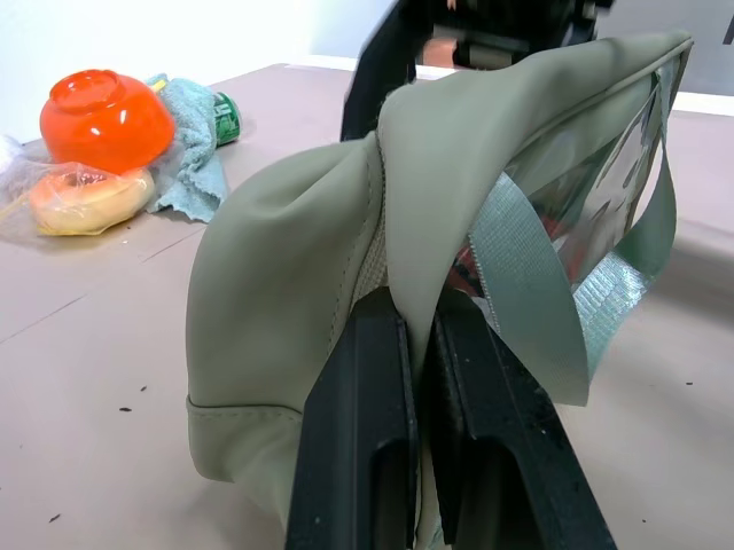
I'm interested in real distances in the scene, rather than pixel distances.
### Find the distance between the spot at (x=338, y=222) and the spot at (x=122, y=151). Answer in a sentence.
My estimate is 343 mm.

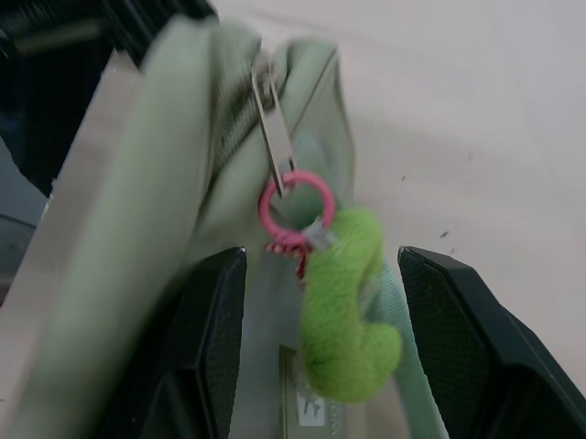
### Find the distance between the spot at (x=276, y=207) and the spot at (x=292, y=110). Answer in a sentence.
My estimate is 29 mm.

